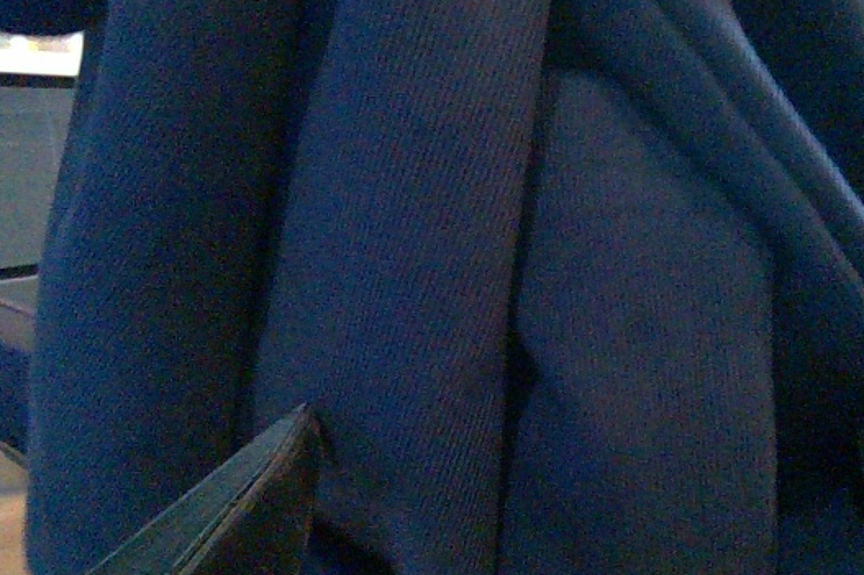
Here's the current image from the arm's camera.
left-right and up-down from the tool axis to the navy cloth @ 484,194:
0.5 in left and 1.4 in up
